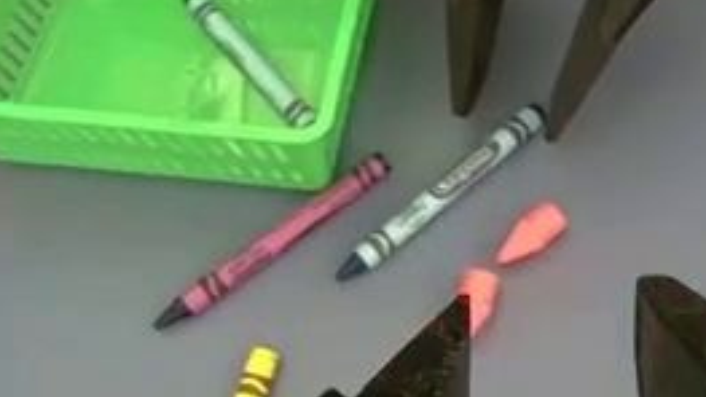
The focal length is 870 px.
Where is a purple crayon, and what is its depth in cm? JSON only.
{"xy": [369, 173], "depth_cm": 29.1}
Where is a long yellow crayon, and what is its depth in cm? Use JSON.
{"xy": [267, 360], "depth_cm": 26.2}
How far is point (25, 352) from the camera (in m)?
0.278
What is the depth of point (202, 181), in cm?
30.3
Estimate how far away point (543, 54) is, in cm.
31.9
